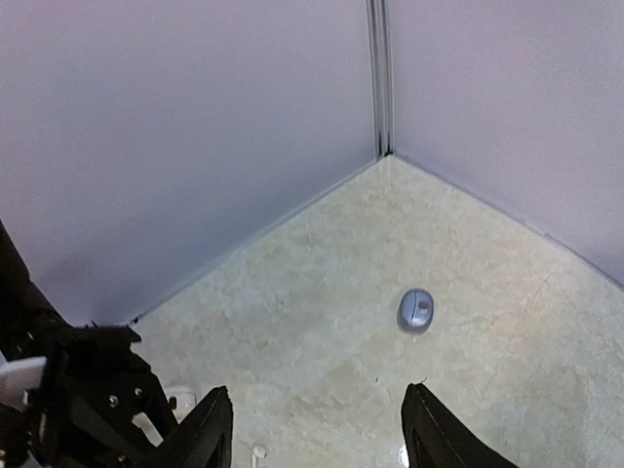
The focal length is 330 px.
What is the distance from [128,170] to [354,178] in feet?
1.440

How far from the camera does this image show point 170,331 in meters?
0.481

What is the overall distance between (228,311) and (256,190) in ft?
0.747

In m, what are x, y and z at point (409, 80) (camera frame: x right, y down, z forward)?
(0.192, -0.301, 0.595)

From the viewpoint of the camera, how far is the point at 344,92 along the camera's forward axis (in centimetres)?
61.3

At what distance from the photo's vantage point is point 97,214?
0.422 m

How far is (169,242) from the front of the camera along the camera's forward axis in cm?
53.2

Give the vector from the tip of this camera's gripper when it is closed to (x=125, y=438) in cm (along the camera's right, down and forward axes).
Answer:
(-9.3, 4.8, 3.0)

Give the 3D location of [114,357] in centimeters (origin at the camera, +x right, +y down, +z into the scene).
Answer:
(-11.5, 7.2, 16.0)

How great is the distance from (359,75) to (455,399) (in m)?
0.590

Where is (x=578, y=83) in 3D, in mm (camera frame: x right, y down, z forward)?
(375, -210, 332)

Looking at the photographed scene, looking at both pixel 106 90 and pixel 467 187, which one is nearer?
pixel 106 90

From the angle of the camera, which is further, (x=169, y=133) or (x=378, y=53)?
(x=378, y=53)

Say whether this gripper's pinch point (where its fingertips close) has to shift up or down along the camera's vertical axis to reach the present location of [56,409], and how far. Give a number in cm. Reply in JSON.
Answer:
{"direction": "down", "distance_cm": 4.2}

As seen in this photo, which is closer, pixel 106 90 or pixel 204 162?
pixel 106 90

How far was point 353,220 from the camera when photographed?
1.967ft

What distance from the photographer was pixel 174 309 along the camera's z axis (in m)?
0.510

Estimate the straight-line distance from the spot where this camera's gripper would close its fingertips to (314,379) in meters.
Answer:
0.340

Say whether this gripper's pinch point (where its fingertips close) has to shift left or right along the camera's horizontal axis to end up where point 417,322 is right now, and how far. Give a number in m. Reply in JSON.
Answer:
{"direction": "right", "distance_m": 0.137}

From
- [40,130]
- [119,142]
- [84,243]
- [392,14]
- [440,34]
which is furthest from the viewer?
[392,14]

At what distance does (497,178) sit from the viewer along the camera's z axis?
0.552 meters

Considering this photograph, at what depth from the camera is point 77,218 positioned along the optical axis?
40.3 cm

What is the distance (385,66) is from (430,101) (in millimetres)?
120

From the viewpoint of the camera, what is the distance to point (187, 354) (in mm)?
449

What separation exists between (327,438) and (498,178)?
0.519 m

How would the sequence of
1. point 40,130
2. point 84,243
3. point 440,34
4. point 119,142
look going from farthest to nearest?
1. point 440,34
2. point 84,243
3. point 119,142
4. point 40,130

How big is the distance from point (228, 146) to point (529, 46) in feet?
1.642
